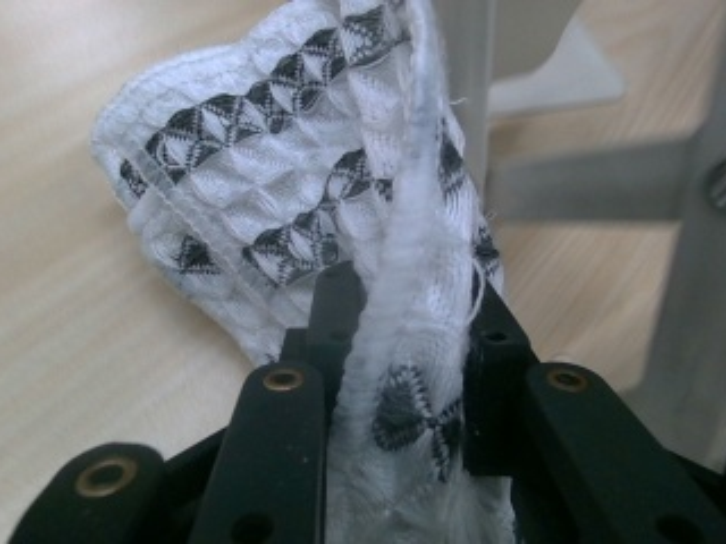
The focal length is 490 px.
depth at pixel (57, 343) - 5.2 in
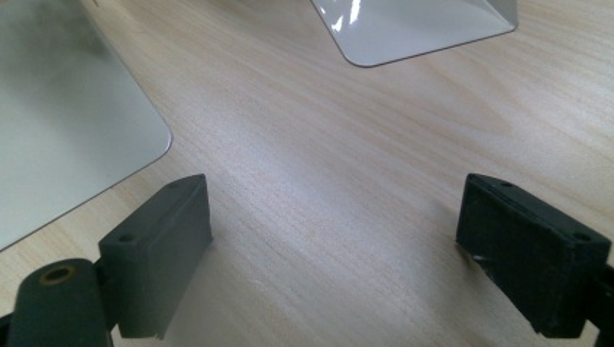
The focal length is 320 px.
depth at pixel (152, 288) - 2.4 in
